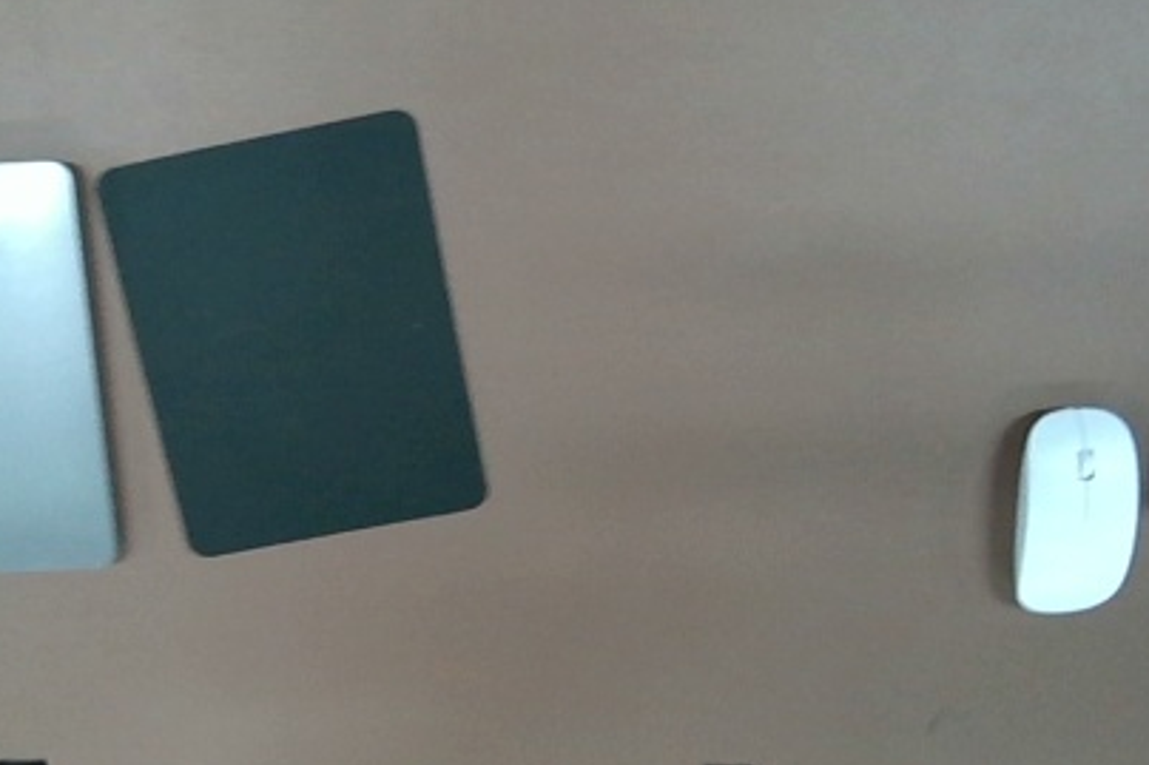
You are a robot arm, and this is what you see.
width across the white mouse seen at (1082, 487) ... 6.1 cm.
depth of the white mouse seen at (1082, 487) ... 55.9 cm.
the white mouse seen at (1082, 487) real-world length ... 11.0 cm.
